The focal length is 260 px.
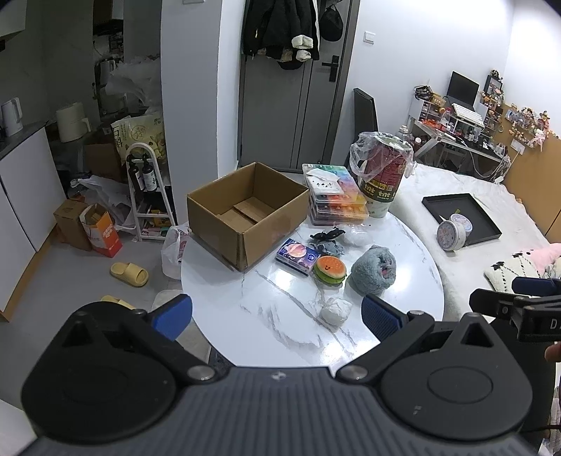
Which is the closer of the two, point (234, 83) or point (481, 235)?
point (481, 235)

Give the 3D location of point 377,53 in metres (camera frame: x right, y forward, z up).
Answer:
(0.745, 1.501, 1.354)

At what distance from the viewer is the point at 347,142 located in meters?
2.022

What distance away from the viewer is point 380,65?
1560mm

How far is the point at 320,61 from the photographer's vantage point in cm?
157.4

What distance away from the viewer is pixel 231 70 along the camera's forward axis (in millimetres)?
1227

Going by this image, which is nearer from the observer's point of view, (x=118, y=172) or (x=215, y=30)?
(x=215, y=30)

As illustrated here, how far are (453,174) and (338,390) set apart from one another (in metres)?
2.033

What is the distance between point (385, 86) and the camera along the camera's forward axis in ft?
5.490

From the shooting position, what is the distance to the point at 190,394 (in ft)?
0.164

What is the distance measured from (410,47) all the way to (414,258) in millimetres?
1868

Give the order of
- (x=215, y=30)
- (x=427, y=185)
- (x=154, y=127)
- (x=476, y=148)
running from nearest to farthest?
1. (x=215, y=30)
2. (x=154, y=127)
3. (x=427, y=185)
4. (x=476, y=148)

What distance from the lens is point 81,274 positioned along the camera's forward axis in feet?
3.846

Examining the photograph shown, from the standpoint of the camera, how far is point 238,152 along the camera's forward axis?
2094 millimetres

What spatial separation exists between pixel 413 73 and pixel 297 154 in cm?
122.1

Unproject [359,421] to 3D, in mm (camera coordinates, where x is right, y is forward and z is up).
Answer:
(17, 42, -39)

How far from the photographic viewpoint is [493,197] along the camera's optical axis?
141.8 centimetres

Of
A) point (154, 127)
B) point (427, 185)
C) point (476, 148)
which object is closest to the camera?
point (154, 127)

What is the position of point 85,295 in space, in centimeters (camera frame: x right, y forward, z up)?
(-102.6, 108.9, -32.6)

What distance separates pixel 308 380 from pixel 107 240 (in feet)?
4.948

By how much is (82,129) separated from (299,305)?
1864mm

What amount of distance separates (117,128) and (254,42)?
102.0 centimetres
